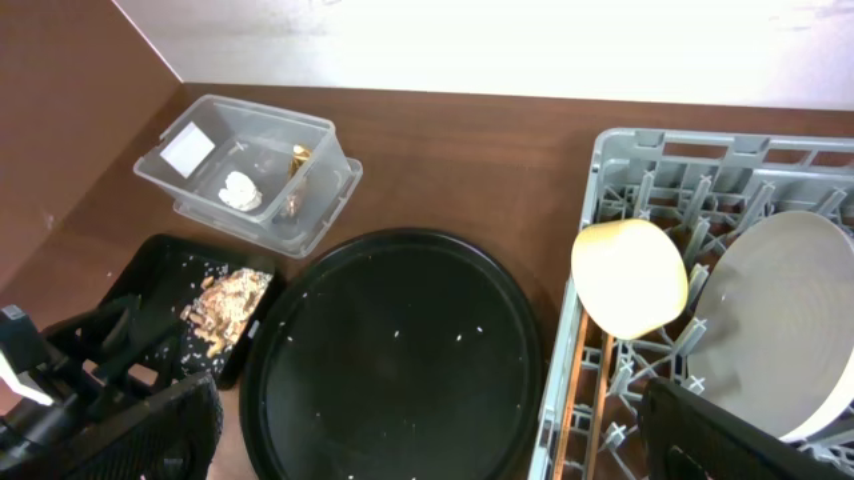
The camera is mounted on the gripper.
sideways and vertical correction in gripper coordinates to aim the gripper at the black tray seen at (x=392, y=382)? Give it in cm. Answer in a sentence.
The sideways and vertical offset from the gripper's axis to the black tray seen at (x=392, y=382) is 3.7 centimetres left and 28.9 centimetres down.
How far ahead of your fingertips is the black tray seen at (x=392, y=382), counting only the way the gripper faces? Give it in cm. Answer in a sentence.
The along-axis distance from the fingertips to the black tray seen at (x=392, y=382) works out to 31.6 centimetres.
